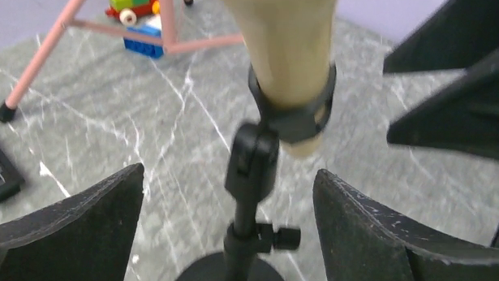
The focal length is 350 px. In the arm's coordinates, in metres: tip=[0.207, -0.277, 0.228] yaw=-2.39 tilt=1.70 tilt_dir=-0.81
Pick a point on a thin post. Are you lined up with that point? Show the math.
Thin post: at (247, 212)
Where the gripper would land if it went straight down: (228, 174)
Error right in the picture ~ 0.012 m
Error up in the picture ~ 0.005 m (measured in the arm's xy plane; from this camera angle, the point appears below the landing spot)
Picture right, in the arm's axes = (cos(yaw), sin(yaw)) = (cos(-2.39), sin(-2.39)) = (-0.731, -0.683)
Picture up, in the arm's axes = (-sin(yaw), cos(yaw)) = (0.683, -0.731)
Move = error right * picture right + error up * picture up = 0.012 * (-0.731, -0.683) + 0.005 * (0.683, -0.731) = (-0.005, -0.012) m
New position = tip + move = (0.207, -0.277) + (-0.005, -0.012) = (0.202, -0.289) m
Distance to move = sqrt((-0.005)**2 + (-0.012)**2) = 0.013 m
Lined up (within 0.02 m)? 0.013 < 0.02, so yes
